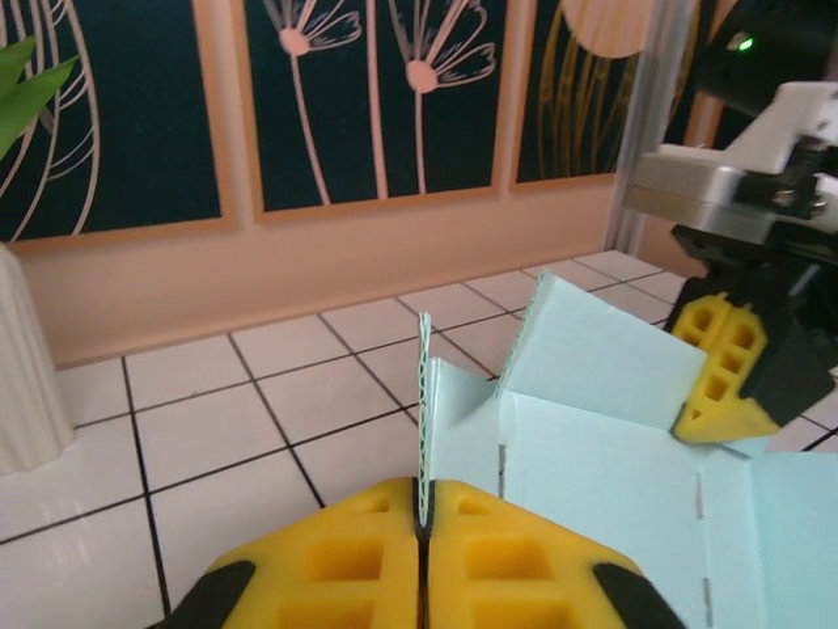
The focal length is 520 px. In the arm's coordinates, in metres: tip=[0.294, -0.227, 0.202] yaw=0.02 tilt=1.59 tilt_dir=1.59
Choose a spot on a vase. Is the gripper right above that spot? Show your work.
Vase: at (20, 380)
Where the gripper would land: below the image
Gap right in the image ≈ -0.258 m
Gap up in the image ≈ 0.217 m
Image right, in the arm's axes = (cos(yaw), sin(yaw)) = (cos(0.02), sin(0.02)) = (1.000, 0.020)
Image up, in the arm's axes = (-sin(yaw), cos(yaw)) = (-0.020, 1.000)
Move = gap right · image right + gap up · image up = -0.258 · (1.000, 0.020) + 0.217 · (-0.020, 1.000) = (-0.262, 0.212) m
Target = tip + move = (0.294, -0.227) + (-0.262, 0.212) = (0.032, -0.015) m
Distance to move = √((-0.262)² + 0.212²) = 0.337 m
Lined up (within 0.02 m)? 0.337 ≥ 0.02, so no
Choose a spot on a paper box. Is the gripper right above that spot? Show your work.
Paper box: at (602, 459)
Where the gripper would land: below the image
Gap right in the image ≈ 0.070 m
Gap up in the image ≈ 0.080 m
Image right, in the arm's axes = (cos(yaw), sin(yaw)) = (cos(0.02), sin(0.02)) = (1.000, 0.020)
Image up, in the arm's axes = (-sin(yaw), cos(yaw)) = (-0.020, 1.000)
Move = gap right · image right + gap up · image up = 0.070 · (1.000, 0.020) + 0.080 · (-0.020, 1.000) = (0.068, 0.081) m
Target = tip + move = (0.294, -0.227) + (0.068, 0.081) = (0.362, -0.146) m
Distance to move = √(0.068² + 0.081²) = 0.106 m
Lined up (within 0.02 m)? 0.106 ≥ 0.02, so no
